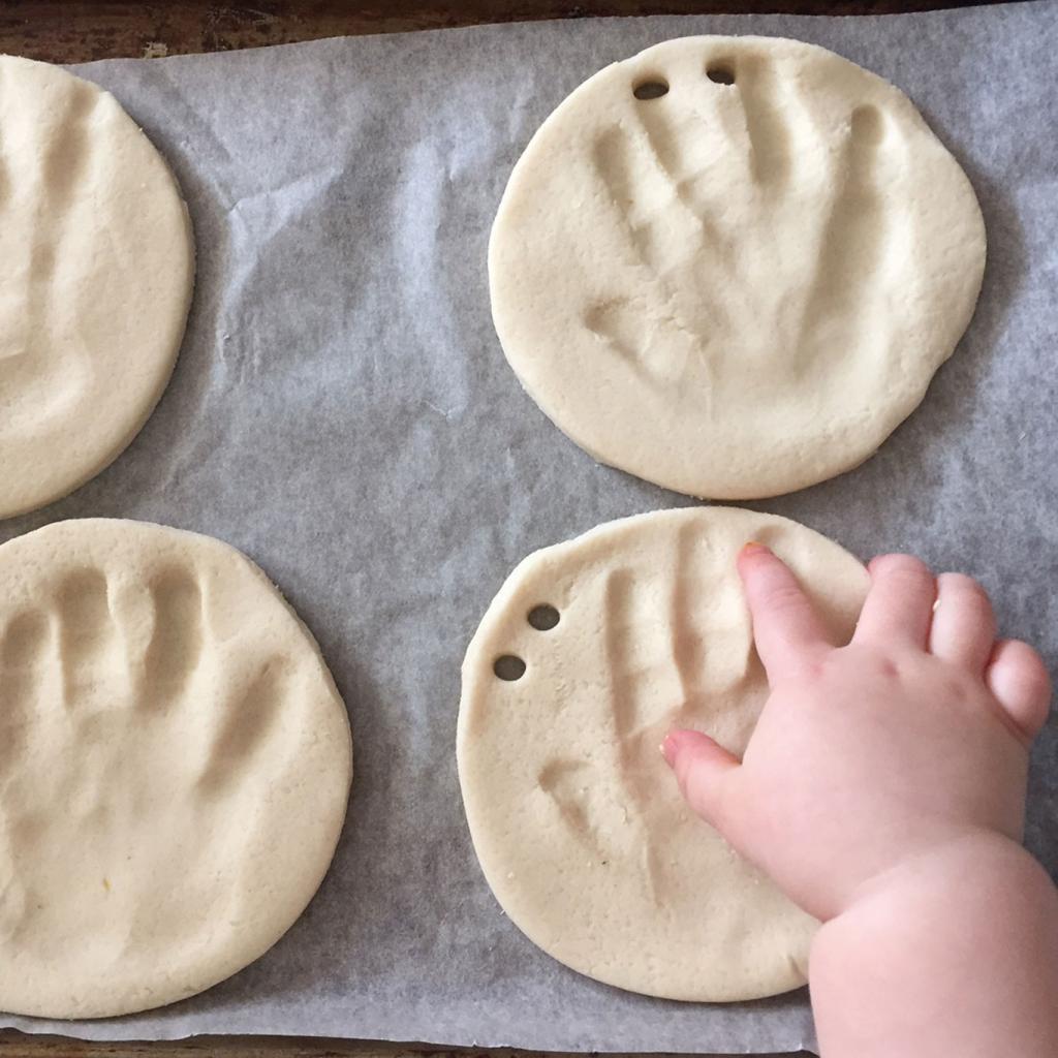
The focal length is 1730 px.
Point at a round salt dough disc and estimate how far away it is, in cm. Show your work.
Pixel: (735, 266)
Endpoints: (493, 312), (979, 215)
Size in the image = √((979 - 493)² + (312 - 215)²) = 496 px
Physical size ≈ 9.2 cm
Distance = focal length · physical size / size in the image = 1730 · 9.2 / 496 = 32.1 cm
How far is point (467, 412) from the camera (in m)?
0.33
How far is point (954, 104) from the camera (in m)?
0.33
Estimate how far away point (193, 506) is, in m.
0.32
